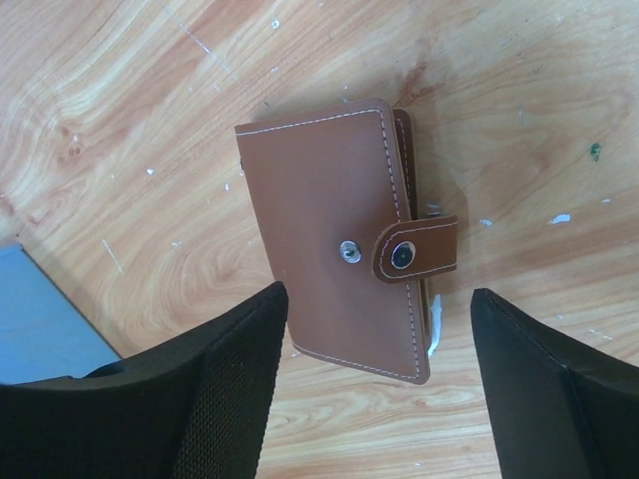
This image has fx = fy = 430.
How far forward is the card holder at (x=356, y=251), measured from the fingertips along where the gripper points in cm?
1.5 cm
Which way, and how far, should the hand shift sideways to be centered on the card holder at (x=356, y=251) in cm?
left by 0.8 cm
